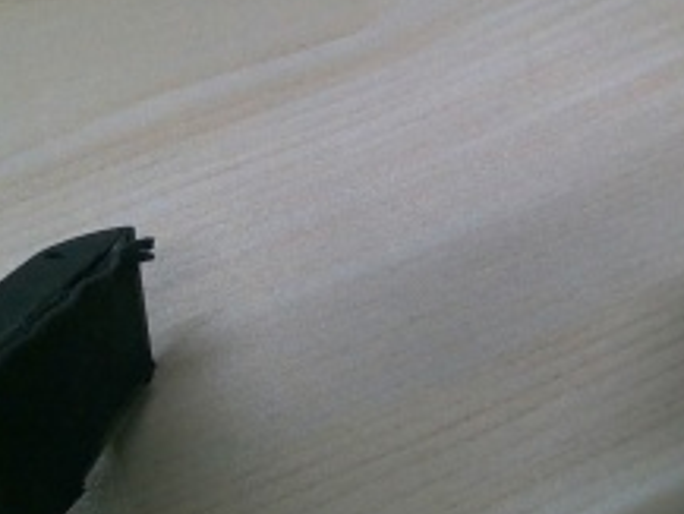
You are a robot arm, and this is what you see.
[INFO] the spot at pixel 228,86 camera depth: 12 cm
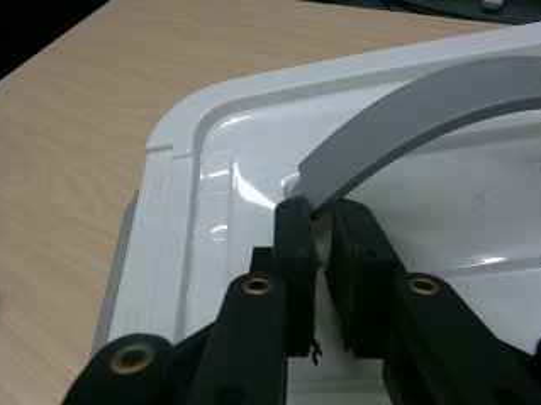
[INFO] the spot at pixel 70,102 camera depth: 44 cm
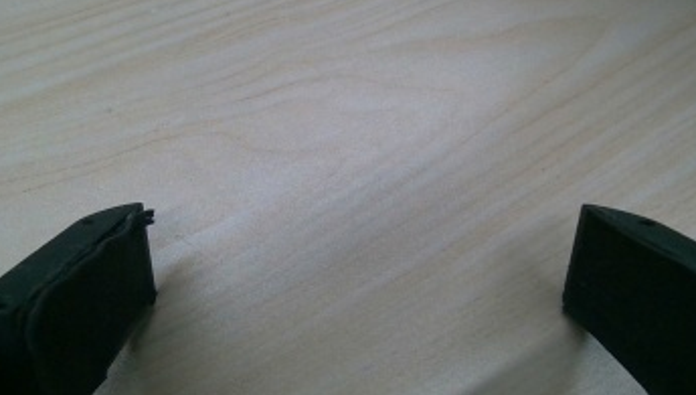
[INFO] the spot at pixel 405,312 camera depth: 10 cm
